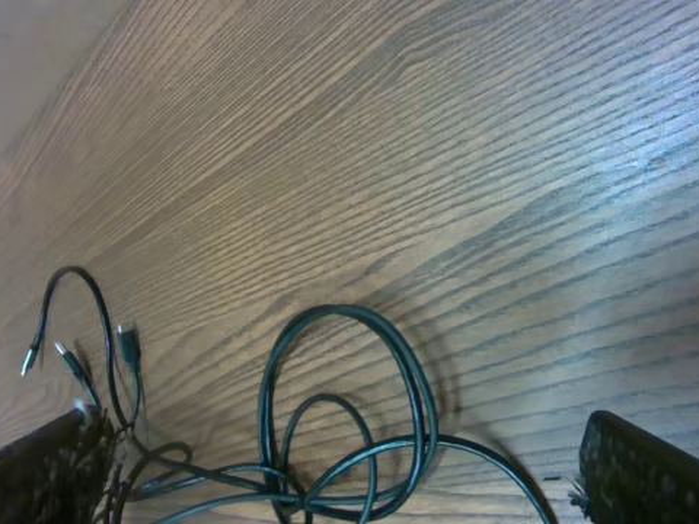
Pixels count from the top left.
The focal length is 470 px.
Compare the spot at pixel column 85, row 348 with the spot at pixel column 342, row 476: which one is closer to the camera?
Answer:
The spot at pixel column 342, row 476
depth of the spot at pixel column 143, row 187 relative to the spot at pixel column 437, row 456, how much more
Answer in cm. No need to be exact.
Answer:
13 cm
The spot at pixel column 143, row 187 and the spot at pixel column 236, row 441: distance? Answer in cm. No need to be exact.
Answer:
20 cm
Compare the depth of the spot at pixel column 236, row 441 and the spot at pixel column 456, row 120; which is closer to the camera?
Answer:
The spot at pixel column 456, row 120
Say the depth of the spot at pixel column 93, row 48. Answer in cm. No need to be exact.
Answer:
39 cm
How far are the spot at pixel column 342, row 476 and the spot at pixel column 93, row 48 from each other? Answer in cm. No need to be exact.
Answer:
39 cm
